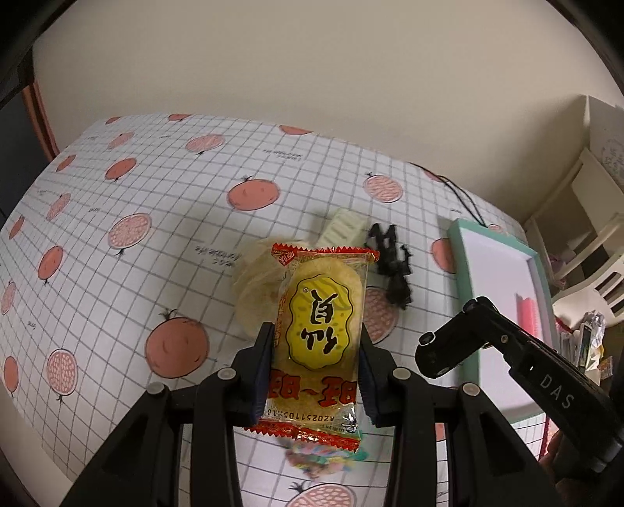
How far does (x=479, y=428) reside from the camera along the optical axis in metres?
0.045

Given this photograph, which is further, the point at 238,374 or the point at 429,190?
the point at 429,190

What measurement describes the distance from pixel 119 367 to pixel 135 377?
0.024m

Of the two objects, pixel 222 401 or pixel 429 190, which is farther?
pixel 429 190

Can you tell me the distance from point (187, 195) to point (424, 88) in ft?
1.522

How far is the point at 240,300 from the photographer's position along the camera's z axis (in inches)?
7.40

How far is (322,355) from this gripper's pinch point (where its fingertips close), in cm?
3.6

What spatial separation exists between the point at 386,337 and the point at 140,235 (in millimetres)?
321

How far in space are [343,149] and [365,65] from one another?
7.42 inches

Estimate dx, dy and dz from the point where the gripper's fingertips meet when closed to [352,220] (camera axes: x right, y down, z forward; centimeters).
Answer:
(4.2, -8.3, 10.7)

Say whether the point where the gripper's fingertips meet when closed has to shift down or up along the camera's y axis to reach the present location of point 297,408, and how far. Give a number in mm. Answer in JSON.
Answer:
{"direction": "down", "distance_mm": 23}

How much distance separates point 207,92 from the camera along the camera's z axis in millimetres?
427

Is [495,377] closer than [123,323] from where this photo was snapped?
No

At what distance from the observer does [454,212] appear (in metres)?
0.360

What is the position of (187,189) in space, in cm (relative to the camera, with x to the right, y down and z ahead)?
(-17.7, -11.4, 30.0)

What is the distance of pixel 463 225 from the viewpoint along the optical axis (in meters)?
0.313

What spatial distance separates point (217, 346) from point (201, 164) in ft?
0.929

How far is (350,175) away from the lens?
35.7 cm

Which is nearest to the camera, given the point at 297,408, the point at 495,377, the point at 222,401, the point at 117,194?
the point at 222,401

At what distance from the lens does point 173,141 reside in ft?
1.181

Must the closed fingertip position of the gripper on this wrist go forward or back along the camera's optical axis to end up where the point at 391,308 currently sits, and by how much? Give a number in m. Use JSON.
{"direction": "forward", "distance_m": 0.121}

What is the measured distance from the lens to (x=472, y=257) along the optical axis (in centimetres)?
30.6

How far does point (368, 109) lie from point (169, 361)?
533mm

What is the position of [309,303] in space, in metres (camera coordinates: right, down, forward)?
(0.000, 0.015, 0.104)

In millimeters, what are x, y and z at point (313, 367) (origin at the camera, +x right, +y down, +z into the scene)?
(1, 41, 93)

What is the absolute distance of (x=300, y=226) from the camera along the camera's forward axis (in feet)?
0.953

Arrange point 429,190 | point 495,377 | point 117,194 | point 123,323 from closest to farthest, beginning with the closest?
point 123,323 → point 495,377 → point 117,194 → point 429,190
